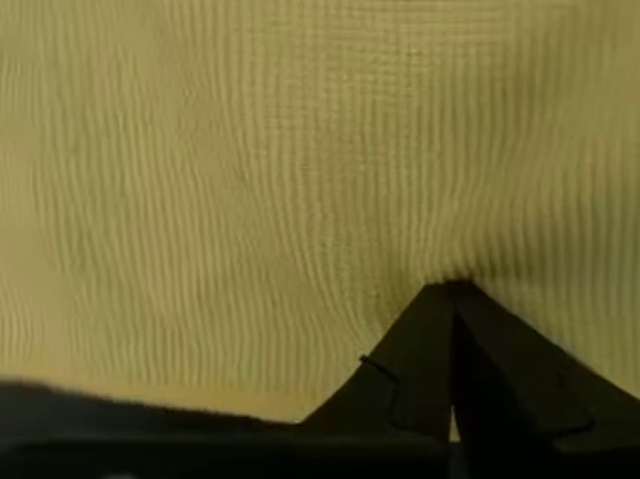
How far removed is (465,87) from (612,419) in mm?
53

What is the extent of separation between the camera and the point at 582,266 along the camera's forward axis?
0.09 metres

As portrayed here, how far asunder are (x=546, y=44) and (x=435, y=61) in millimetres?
17

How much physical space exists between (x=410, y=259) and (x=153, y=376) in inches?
2.31

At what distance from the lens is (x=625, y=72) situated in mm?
85

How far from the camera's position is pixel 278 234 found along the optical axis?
0.11 metres

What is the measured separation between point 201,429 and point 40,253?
46 millimetres

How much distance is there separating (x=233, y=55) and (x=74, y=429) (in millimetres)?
87

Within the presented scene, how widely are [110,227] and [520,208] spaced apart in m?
0.07

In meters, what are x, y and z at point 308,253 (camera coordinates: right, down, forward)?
(-0.002, 0.002, 0.107)

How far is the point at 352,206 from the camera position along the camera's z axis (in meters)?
0.10

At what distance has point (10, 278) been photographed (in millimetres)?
129

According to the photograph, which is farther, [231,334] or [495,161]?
[231,334]

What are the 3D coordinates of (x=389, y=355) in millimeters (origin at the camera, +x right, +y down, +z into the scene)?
(9, 14, 76)

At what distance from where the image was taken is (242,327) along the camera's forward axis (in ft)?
0.39

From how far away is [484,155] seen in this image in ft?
0.31

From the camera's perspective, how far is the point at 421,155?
9.7 centimetres

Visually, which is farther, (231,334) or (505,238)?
(231,334)

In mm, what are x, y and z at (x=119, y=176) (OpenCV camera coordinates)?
(-36, -12, 115)

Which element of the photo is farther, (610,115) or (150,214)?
(150,214)

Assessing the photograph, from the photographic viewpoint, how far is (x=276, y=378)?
0.12 meters
